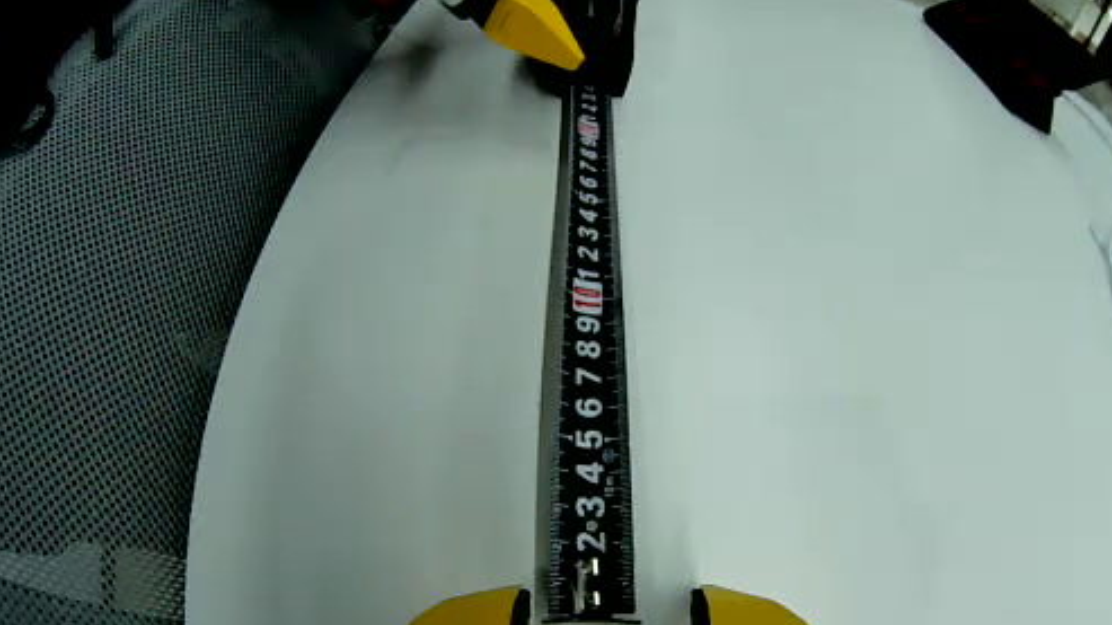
From this photo, how wide is the tape measure, in m? Roughly is fine. Just the number.
Answer: 0.02
Work out how far the tape measure is from the camera's viewpoint. Give it in m. Roughly is fine. Just the number.
Answer: 0.12
